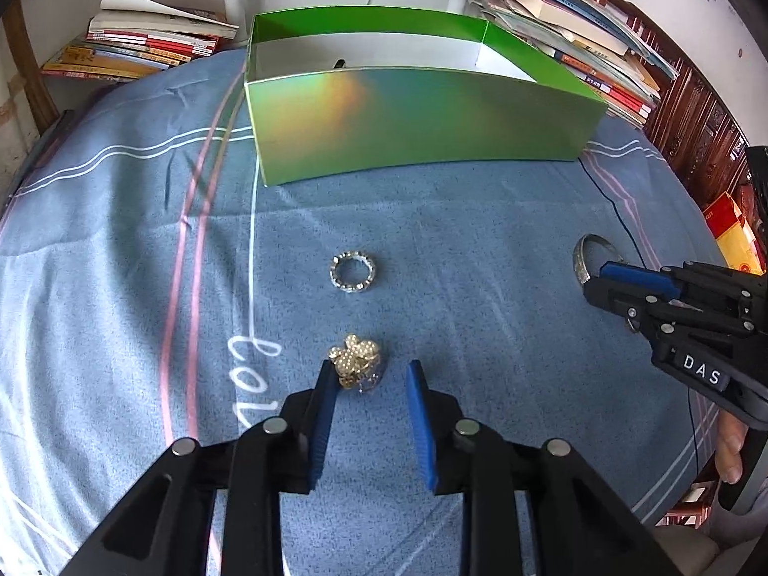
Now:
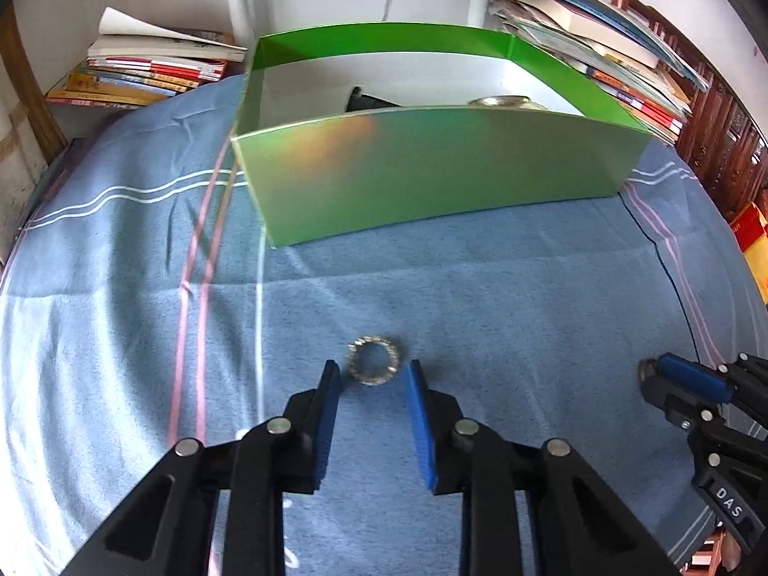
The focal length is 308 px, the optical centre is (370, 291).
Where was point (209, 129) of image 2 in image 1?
[203, 96]
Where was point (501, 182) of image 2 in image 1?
[465, 137]
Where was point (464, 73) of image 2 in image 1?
[440, 54]
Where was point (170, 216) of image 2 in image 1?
[168, 167]
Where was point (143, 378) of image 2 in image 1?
[140, 301]
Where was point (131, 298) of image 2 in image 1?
[130, 235]
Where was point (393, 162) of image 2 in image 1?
[372, 112]
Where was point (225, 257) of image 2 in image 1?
[221, 195]
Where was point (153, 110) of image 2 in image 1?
[147, 82]
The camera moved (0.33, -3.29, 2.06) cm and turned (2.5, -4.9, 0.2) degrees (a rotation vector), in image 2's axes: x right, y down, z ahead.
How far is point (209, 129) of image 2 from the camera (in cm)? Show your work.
Same point in image 1: (203, 96)
Lens distortion: too large to triangulate
Depth: about 23.1 cm
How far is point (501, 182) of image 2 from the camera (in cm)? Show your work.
Same point in image 1: (465, 137)
Lens distortion: too large to triangulate
Depth: about 15.5 cm
